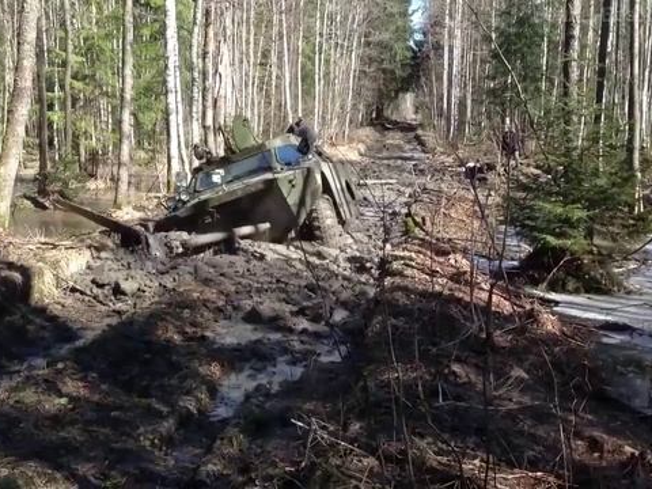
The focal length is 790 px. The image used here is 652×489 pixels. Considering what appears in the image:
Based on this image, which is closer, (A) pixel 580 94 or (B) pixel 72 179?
(A) pixel 580 94

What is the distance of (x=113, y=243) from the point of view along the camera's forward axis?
12.0 metres

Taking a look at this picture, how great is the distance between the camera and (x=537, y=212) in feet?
32.3

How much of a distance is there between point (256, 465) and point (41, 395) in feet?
7.57

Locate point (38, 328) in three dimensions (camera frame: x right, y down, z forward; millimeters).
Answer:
(-3300, 960, 8887)

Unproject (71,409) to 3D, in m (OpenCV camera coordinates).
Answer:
(-2.00, 1.30, 6.10)

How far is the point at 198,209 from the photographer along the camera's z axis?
488 inches

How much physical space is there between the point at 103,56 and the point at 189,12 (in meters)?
4.13

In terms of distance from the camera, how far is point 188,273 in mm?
11039

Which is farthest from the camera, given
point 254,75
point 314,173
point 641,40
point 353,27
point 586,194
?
point 353,27

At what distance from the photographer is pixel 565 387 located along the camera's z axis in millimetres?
6377

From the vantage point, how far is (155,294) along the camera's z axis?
1032cm

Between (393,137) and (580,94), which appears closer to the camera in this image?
(580,94)

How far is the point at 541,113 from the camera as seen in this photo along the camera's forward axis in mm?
10354

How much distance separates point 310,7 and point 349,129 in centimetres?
1074

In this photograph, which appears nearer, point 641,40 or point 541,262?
point 541,262

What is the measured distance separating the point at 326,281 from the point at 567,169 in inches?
133

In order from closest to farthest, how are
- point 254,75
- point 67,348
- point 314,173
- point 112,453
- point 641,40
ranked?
point 112,453
point 67,348
point 314,173
point 641,40
point 254,75

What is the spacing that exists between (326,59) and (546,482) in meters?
46.7

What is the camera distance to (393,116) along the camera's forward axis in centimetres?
8002

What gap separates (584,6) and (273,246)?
3002 cm

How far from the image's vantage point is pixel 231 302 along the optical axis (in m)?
10.00

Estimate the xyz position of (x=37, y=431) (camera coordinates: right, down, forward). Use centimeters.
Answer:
(-205, 133, 550)
